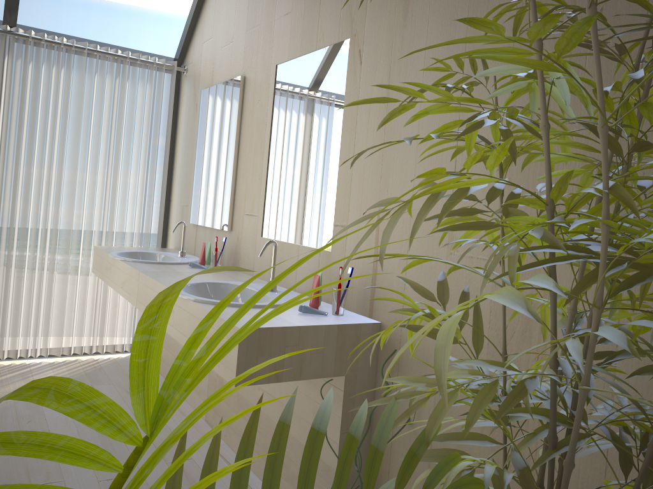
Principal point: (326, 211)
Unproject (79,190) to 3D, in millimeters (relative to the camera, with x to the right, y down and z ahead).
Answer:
(-1638, -137, 3741)

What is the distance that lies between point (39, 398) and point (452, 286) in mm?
1592

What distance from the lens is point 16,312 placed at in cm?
357

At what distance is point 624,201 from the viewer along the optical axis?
1.90 ft

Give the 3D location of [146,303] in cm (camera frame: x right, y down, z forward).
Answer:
(-82, 42, 256)

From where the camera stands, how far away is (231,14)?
339cm

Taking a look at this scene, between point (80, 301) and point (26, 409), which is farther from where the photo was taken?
point (80, 301)

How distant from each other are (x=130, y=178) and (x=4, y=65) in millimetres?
1021

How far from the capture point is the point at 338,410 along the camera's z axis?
1.91 metres

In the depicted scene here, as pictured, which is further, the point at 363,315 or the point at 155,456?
the point at 363,315

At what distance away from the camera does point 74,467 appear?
7.63ft

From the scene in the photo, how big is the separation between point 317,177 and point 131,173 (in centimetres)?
202

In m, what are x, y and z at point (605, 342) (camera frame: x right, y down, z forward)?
(0.43, 0.20, 0.87)

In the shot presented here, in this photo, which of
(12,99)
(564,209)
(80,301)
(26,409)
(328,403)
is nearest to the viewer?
(328,403)

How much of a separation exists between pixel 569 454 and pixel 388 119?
0.51 m

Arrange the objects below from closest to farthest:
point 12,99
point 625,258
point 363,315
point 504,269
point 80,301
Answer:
1. point 625,258
2. point 504,269
3. point 363,315
4. point 12,99
5. point 80,301

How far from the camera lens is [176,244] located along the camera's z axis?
3960mm

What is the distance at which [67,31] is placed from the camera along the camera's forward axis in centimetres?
1286

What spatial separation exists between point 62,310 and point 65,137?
1128mm

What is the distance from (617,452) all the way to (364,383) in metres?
0.87

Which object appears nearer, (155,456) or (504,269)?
(155,456)

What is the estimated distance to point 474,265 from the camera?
5.32 ft

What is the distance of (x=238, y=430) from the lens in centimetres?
257
